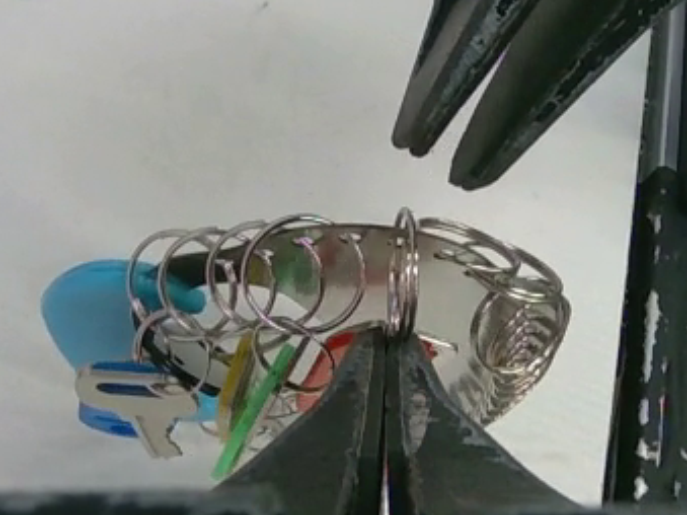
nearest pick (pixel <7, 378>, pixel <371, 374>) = Pixel <371, 374>
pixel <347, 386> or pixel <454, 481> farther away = Pixel <347, 386>
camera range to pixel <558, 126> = 39.9 cm
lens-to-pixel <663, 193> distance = 39.3 cm
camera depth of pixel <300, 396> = 15.6 cm
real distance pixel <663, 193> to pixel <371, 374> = 32.2 cm
